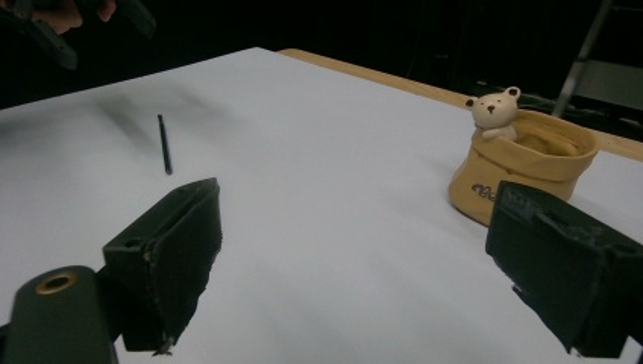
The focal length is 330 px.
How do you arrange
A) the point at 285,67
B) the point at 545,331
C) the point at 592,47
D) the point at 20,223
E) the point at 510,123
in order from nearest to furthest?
the point at 545,331
the point at 510,123
the point at 20,223
the point at 285,67
the point at 592,47

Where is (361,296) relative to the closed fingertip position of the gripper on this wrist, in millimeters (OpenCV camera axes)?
(18, 70, 108)

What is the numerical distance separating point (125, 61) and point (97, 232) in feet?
2.820

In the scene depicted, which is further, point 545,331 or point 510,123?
point 510,123

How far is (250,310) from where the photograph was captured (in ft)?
0.702

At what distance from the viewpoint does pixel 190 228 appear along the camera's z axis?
7.4 centimetres

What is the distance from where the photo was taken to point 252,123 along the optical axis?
1.391ft

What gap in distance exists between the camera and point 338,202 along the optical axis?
29.6 centimetres

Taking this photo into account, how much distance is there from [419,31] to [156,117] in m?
1.351

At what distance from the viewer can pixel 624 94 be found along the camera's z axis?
1.313m

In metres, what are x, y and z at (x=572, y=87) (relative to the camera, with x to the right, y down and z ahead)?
(1.085, -0.408, 1.411)

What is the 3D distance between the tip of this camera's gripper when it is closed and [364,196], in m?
0.194

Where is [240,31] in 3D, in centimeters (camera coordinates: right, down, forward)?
(-32.5, -60.7, 132.4)

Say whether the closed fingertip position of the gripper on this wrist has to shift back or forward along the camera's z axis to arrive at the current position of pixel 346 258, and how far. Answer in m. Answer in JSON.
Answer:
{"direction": "forward", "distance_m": 0.134}

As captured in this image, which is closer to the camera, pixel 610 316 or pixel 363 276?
pixel 610 316

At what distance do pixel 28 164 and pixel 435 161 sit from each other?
17.35 inches

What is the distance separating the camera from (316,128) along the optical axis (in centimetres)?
41.1

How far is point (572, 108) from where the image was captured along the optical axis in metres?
1.788

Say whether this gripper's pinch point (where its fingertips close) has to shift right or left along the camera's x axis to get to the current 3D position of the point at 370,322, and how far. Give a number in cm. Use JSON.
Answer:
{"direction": "right", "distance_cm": 2.2}

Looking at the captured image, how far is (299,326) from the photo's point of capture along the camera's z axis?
0.204 meters

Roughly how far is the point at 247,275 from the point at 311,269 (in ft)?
0.150

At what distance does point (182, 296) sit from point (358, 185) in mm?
254

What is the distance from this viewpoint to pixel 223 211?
0.291m

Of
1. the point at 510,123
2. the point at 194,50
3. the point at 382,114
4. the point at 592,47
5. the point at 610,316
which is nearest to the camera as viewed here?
the point at 610,316

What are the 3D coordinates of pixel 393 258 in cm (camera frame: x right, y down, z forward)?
(5.4, 5.7, 24.5)

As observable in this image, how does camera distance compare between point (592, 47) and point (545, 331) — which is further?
point (592, 47)

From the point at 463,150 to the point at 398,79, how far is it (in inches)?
11.10
